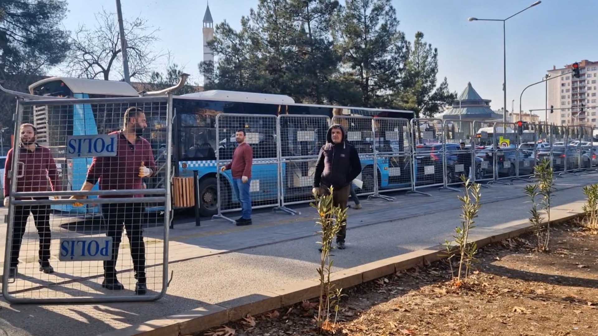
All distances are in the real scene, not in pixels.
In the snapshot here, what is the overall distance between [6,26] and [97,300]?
3108 centimetres

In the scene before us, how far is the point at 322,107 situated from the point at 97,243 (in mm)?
11565

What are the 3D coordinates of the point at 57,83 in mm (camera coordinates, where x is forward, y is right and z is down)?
(11891, -5142, -1798)

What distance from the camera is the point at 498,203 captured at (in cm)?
1385

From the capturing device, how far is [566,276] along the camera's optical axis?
6.61 metres

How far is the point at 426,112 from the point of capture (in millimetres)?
40344

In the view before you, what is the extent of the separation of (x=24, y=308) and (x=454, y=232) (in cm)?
667

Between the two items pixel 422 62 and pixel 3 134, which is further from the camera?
pixel 422 62

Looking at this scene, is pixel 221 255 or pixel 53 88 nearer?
pixel 221 255

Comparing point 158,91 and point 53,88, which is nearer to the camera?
point 158,91

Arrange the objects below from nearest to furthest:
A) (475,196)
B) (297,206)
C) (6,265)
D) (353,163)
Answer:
(6,265) < (475,196) < (353,163) < (297,206)

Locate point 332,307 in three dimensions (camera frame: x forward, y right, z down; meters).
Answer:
(5.54, 0.33, 1.38)

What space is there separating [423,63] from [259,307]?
130 ft

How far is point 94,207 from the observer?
5.94m

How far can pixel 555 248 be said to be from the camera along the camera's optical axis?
8.31m

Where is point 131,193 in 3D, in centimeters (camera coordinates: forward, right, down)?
(537, -161, 25)

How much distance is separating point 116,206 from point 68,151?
0.70 meters

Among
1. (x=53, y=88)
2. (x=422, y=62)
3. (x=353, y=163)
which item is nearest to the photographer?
(x=353, y=163)

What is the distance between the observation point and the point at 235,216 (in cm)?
1268

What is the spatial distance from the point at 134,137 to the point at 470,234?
18.0 ft

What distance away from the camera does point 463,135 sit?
17719 mm

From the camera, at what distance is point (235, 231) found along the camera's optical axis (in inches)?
401

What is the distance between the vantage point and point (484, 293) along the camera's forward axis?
19.3ft
